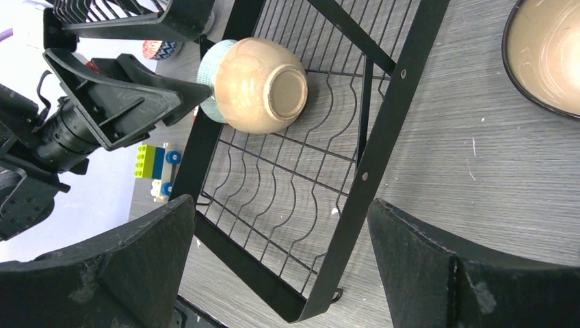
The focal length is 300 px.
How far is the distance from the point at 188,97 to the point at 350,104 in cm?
18.8

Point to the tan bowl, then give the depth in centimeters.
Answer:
[263,85], 30.5 centimeters

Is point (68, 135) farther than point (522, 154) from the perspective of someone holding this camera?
Yes

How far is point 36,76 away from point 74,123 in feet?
1.634

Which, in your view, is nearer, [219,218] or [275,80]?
[275,80]

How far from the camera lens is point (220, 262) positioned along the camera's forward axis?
18.13 inches

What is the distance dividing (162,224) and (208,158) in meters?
0.380

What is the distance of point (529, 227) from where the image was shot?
22.3cm

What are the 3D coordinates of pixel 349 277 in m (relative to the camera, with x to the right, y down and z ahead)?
(0.067, 0.116, 0.314)

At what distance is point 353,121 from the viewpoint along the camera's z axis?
328 mm

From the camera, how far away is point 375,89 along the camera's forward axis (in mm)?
309

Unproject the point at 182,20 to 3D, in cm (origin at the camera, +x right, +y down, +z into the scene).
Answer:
(-4.5, -6.5, 12.9)

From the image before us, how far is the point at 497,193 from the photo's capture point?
0.788ft

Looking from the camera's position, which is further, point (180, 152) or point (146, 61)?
point (146, 61)

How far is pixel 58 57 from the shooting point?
257mm

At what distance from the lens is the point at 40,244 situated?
2.192 ft

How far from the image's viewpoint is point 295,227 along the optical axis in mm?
373

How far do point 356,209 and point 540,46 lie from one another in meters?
0.181
